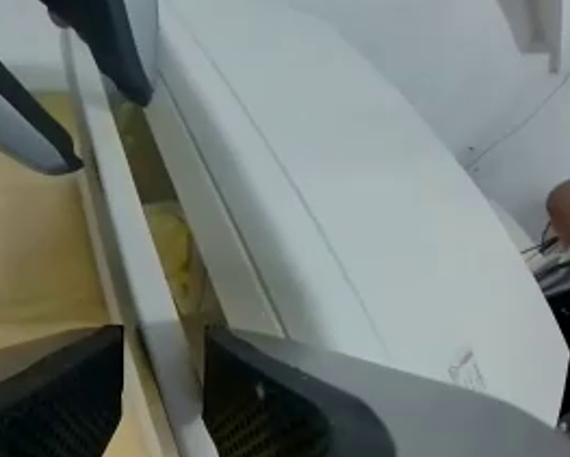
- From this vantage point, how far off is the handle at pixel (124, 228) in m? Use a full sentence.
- The handle at pixel (124, 228) has a depth from the camera of 0.112 m.
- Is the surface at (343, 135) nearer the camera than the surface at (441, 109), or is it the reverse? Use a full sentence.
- Weighing the surface at (343, 135) against the surface at (441, 109) for camera distance, the nearer is the surface at (343, 135).
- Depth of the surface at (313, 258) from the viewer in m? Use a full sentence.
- The photo places the surface at (313, 258) at a depth of 0.133 m.
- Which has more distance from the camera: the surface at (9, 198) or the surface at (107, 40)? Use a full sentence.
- Comparing how far the surface at (107, 40) and the surface at (9, 198) are from the camera, the farther is the surface at (9, 198).
